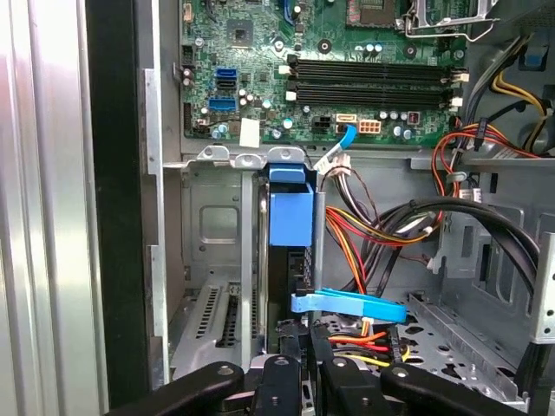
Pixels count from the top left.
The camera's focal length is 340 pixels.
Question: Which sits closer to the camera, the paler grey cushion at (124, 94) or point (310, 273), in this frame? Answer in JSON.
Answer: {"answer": null}

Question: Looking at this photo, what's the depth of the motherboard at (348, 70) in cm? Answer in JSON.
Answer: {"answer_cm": 29.1}

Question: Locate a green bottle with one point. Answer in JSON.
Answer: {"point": null}

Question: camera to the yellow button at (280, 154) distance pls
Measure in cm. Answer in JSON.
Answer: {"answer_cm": null}

